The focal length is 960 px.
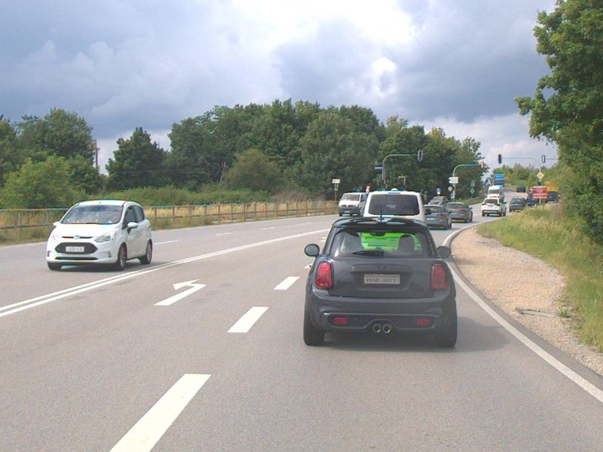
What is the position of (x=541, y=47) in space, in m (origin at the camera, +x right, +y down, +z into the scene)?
(6.45, -4.60, 25.43)

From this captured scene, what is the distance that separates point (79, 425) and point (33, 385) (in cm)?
170

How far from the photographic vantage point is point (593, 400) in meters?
7.67

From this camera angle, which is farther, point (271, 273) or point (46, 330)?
point (271, 273)

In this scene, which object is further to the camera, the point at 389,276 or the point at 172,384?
the point at 389,276

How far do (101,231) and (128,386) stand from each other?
15032 mm

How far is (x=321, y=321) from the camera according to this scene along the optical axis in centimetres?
1013

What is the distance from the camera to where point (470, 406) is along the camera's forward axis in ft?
24.0

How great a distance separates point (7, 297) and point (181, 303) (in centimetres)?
302

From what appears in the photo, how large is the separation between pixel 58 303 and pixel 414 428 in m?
9.61

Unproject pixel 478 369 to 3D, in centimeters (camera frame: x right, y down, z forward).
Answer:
(169, 132, 915)

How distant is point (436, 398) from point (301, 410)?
49.0 inches

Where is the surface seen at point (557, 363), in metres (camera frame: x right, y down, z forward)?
(2.56, 1.32, 9.53)

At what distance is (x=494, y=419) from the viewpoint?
7033 mm

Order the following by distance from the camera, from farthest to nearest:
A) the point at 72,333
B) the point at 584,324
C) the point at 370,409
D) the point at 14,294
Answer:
the point at 14,294, the point at 584,324, the point at 72,333, the point at 370,409

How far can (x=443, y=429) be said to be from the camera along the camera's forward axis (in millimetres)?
6720

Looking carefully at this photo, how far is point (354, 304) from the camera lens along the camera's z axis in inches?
395

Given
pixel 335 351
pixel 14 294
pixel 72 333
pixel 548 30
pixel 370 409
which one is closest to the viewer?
pixel 370 409

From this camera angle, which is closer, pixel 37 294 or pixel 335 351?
pixel 335 351

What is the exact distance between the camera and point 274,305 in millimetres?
14941

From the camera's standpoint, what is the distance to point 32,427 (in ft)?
22.1

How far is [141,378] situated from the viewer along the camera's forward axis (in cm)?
870

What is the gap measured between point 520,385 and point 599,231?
18.4m
